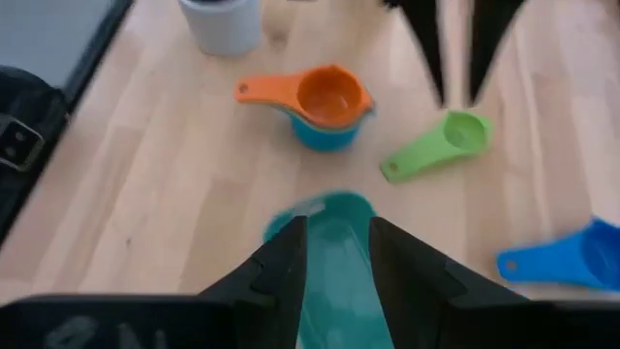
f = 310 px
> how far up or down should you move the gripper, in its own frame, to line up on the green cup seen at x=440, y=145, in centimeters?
3.6 down
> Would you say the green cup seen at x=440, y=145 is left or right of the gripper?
right
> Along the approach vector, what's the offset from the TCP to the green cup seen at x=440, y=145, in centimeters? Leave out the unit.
24.0
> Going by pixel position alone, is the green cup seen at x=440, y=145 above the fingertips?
yes
